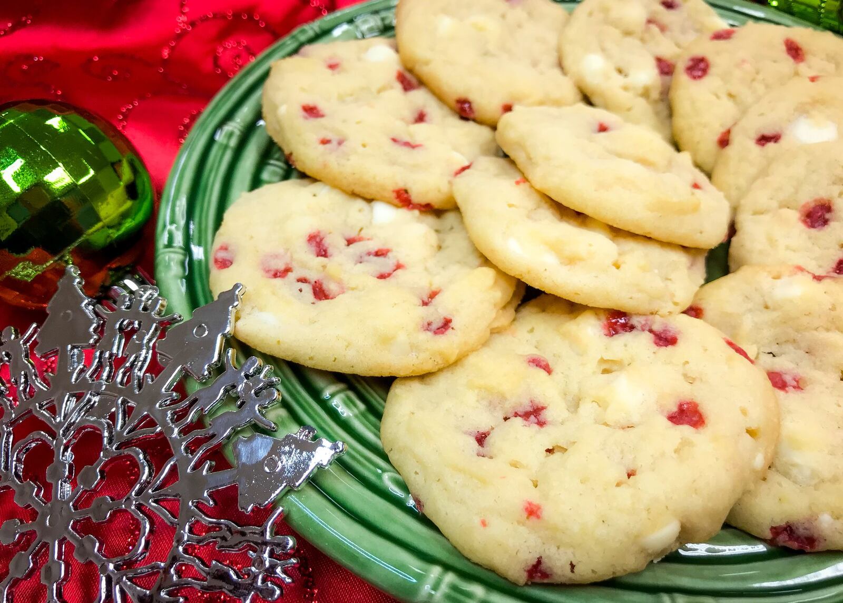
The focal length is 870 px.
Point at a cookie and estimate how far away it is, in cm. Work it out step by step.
Pixel: (584, 441)
Endpoints: (394, 464), (775, 417)
Apparent size = √((775 − 394)² + (464 − 417)²) = 384 px
True size ≈ 7.2 cm
Distance from the camera = focal length × true size ÷ apparent size = 870 × 7.2 ÷ 384 = 16.3 cm
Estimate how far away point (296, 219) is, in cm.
19.5
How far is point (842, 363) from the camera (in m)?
0.17
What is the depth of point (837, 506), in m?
0.16
